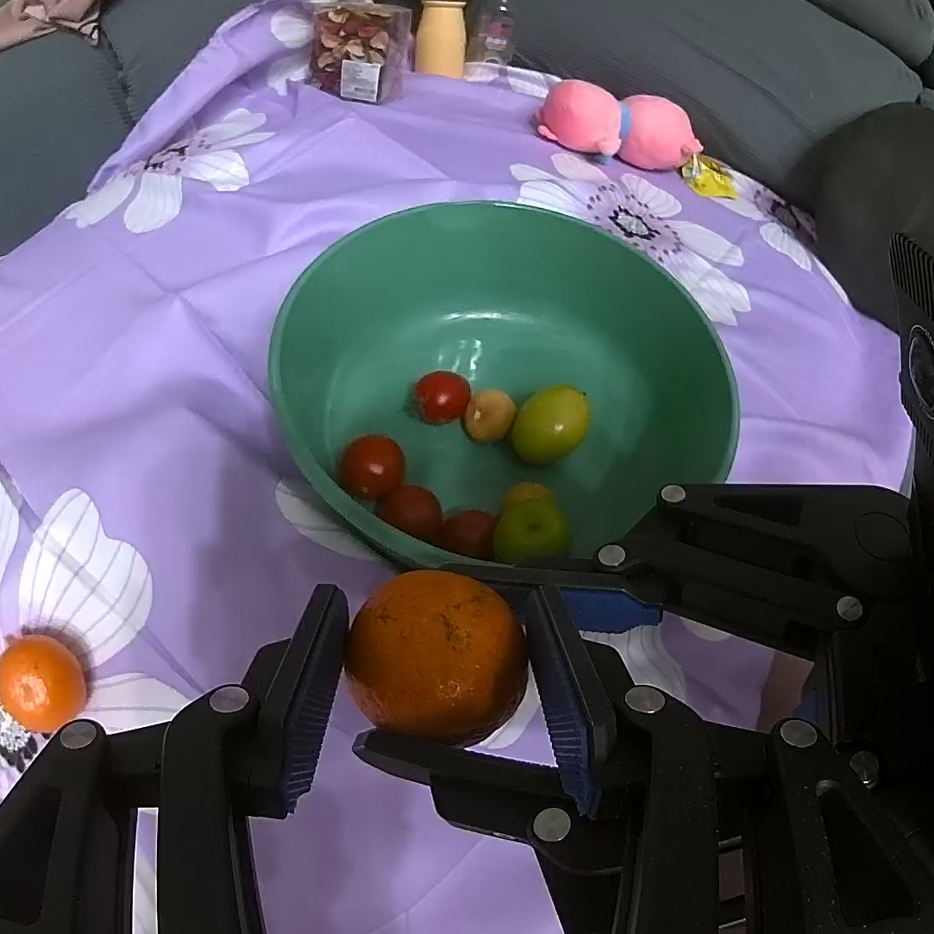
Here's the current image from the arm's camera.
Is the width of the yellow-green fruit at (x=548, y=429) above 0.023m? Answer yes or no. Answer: Yes.
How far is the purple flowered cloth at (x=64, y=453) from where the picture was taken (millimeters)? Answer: About 232mm.
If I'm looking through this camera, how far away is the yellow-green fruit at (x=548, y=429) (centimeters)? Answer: About 24.8cm.
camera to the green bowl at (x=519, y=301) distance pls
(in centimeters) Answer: About 30.1cm.
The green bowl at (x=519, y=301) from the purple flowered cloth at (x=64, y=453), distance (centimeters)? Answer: About 27.2cm.
